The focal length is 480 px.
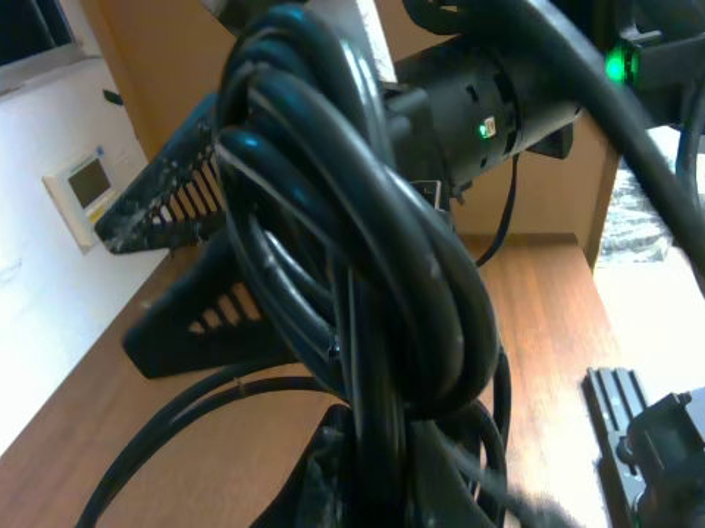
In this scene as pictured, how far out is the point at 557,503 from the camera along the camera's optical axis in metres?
0.479

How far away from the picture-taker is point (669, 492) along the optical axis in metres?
0.343

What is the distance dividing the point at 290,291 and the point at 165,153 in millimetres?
127

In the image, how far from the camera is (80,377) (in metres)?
0.740

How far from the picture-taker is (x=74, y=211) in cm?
75.0

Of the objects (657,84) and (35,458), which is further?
(35,458)

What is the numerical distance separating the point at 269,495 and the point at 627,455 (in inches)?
15.35

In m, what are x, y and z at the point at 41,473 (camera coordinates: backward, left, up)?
(-0.609, 0.381, -0.258)

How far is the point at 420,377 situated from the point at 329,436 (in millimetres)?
18

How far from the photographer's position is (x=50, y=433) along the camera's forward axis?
657 millimetres

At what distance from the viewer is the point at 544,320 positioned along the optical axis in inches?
27.57

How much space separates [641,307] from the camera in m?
1.895

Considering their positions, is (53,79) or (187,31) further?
(187,31)

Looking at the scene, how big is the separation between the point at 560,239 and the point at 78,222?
814 millimetres

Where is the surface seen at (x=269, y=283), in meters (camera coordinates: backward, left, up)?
(-0.101, 0.017, -0.004)

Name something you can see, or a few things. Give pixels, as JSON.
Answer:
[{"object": "cables", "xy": [359, 264]}]

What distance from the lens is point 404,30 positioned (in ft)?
2.415

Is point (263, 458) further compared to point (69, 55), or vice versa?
point (69, 55)
